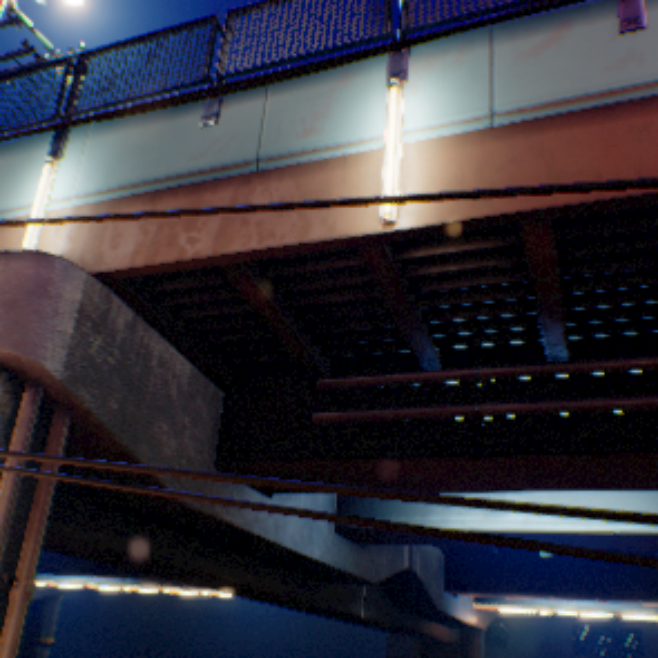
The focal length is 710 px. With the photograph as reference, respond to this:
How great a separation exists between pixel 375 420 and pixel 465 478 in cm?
186

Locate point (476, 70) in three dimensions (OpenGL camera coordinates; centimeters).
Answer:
(163, 286, -813)

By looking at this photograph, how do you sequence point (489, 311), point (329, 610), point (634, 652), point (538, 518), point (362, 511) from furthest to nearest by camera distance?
point (634, 652), point (329, 610), point (362, 511), point (538, 518), point (489, 311)

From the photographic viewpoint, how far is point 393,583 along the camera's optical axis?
891 inches

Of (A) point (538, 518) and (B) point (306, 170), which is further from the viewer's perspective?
(A) point (538, 518)

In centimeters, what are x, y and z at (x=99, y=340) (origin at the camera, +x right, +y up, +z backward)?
(-288, -15, -888)

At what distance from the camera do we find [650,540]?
14.2 meters

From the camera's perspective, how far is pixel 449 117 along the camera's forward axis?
7974 millimetres

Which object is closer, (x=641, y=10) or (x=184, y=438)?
(x=641, y=10)

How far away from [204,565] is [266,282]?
6.57m

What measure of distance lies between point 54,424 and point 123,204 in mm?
2971

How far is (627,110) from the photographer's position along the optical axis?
7.24 meters

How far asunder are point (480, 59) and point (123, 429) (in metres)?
6.20

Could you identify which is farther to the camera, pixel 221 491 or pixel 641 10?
pixel 221 491

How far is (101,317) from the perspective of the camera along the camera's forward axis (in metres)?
8.96

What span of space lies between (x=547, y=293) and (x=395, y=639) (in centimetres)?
4176

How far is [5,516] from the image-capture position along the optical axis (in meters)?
7.57

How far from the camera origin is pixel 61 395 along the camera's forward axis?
8399mm

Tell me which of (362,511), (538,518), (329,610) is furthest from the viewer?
(329,610)

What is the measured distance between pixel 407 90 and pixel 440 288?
238 centimetres

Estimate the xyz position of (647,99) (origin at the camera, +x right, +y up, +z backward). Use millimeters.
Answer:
(3137, 2250, -7212)

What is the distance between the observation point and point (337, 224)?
26.1 ft

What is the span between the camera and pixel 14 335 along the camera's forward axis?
795 cm
